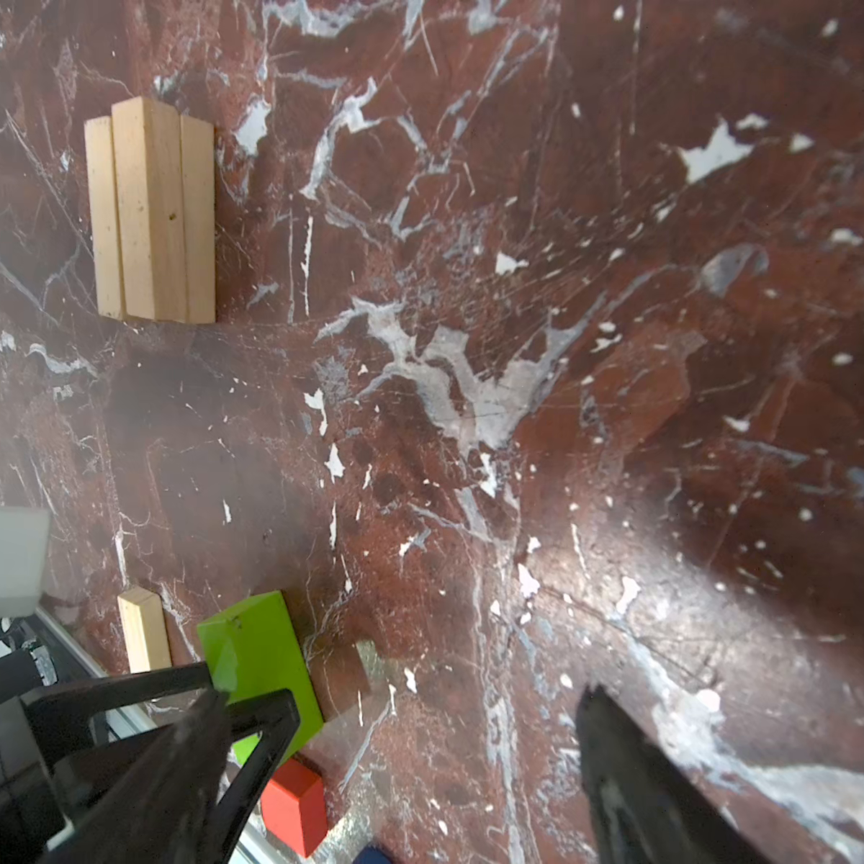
Using screen coordinates where y increases downward, is the dy needed to move a cursor from the red cube seen at 293,796 to the lime-green brick seen at 254,658 positive or negative?
Options: positive | negative
Answer:
negative
Which half of the picture (left or right) would you mask so that the lime-green brick seen at 254,658 stays visible?
Options: right | left
Answer:
right
